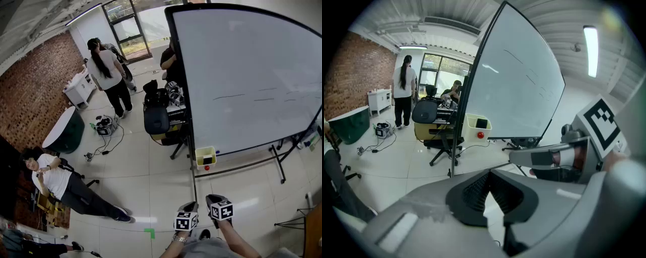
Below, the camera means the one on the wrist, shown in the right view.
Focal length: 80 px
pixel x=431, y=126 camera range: 29.2 in
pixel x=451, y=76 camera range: 120.9 in
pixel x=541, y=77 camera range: 17.7 in
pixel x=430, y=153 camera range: 43.0 in
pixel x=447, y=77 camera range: 117.2 in
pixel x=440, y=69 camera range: 104.5 in
